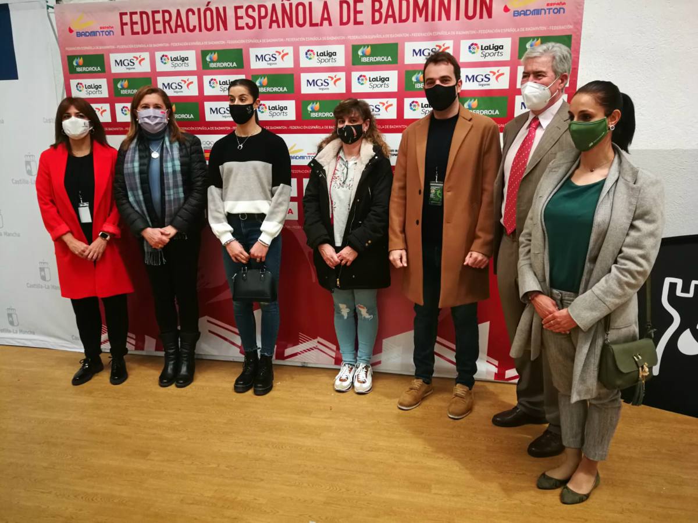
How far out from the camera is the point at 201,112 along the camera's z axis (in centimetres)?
330

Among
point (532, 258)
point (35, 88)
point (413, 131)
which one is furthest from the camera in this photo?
point (35, 88)

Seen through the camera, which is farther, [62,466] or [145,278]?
[145,278]

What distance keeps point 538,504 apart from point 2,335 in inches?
157

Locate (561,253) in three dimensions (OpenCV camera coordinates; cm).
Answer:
(83, -3, 197)

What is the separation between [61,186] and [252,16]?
1.56m

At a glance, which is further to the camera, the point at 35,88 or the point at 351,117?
the point at 35,88

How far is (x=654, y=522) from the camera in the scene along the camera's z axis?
200 centimetres

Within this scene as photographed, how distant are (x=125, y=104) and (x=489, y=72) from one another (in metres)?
2.37

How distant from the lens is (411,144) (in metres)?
2.69

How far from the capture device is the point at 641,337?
2.16 meters

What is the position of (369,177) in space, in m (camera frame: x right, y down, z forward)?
(0.11, -0.47, 2.83)

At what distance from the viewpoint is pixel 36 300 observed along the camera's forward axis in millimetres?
3812

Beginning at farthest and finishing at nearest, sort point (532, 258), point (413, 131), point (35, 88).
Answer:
point (35, 88), point (413, 131), point (532, 258)

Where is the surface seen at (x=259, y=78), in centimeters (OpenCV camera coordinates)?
(-56, -116, 318)

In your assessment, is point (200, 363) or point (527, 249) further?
point (200, 363)

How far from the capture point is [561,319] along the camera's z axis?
1951 mm

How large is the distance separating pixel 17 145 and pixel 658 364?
4428mm

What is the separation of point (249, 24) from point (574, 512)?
3117 millimetres

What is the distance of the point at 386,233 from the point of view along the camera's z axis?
289cm

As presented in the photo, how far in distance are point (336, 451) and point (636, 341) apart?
144 centimetres

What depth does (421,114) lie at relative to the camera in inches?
119

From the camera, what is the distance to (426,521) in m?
2.01
